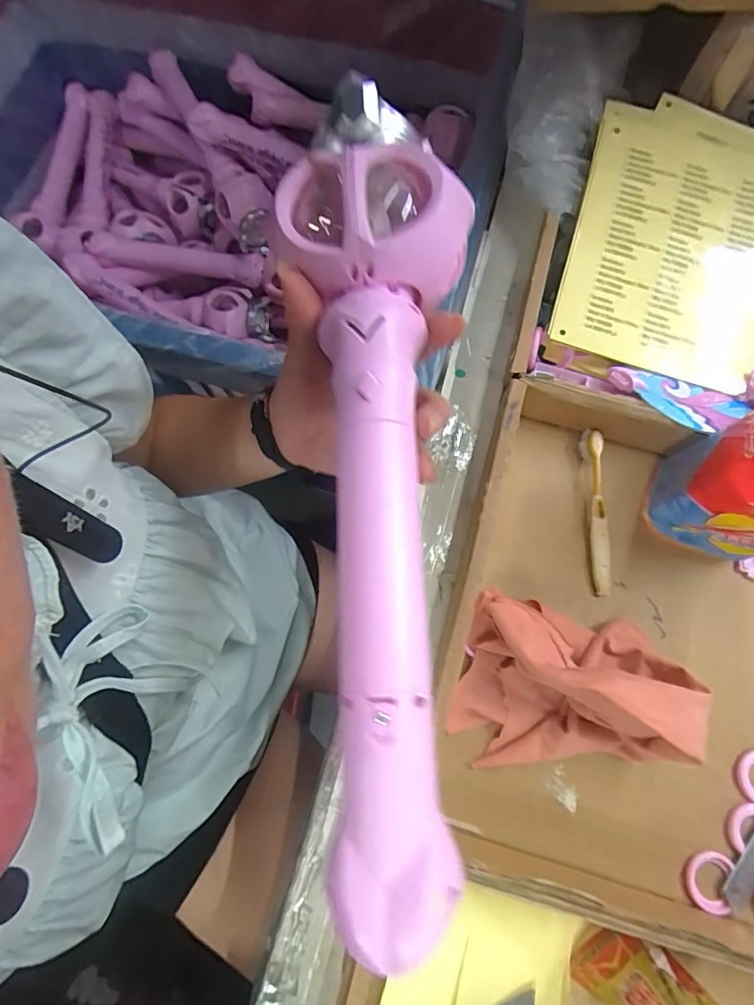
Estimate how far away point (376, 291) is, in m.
0.197
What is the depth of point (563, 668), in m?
0.304
